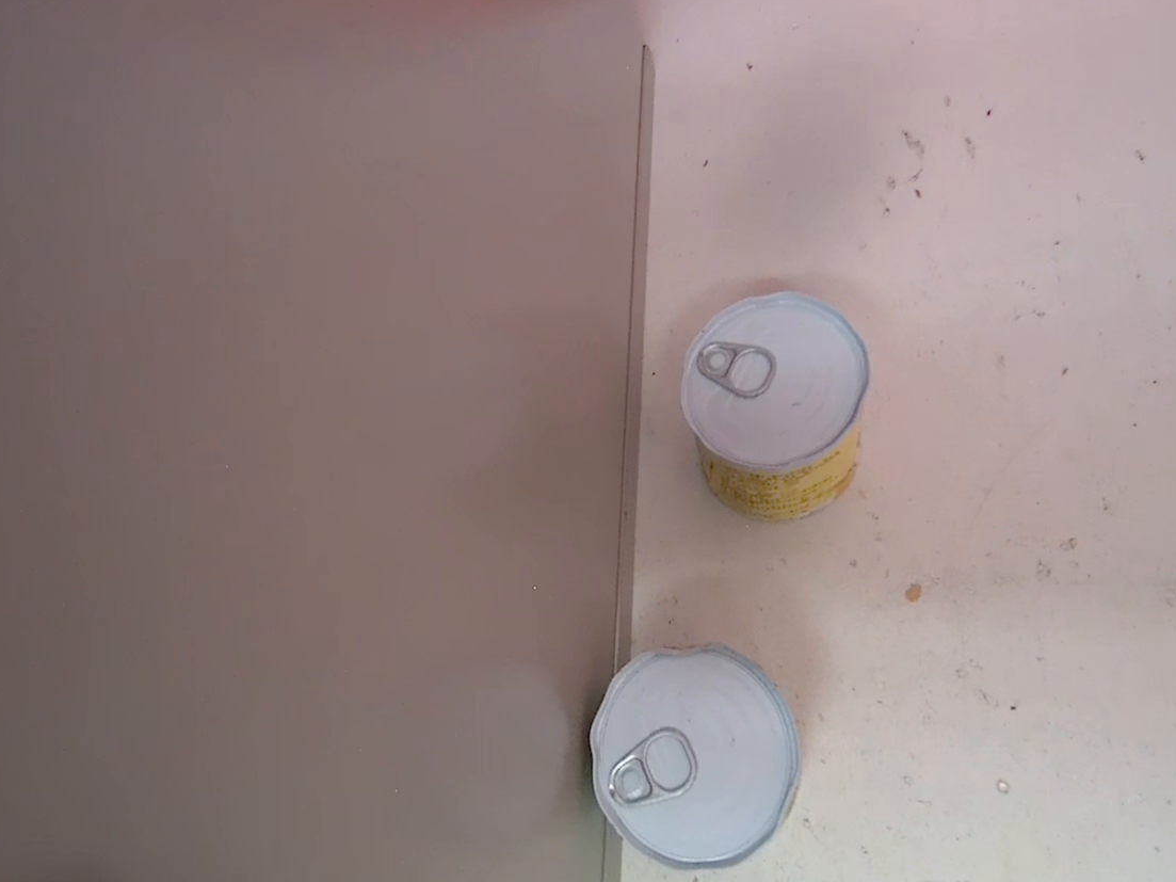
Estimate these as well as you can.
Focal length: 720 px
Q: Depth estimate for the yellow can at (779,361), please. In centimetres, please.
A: 29.3 cm.
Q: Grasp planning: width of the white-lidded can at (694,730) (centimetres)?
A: 7.4 cm.
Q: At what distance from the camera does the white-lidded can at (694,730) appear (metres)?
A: 0.258 m.
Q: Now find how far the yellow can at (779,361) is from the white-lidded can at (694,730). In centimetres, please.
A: 14.2 cm.
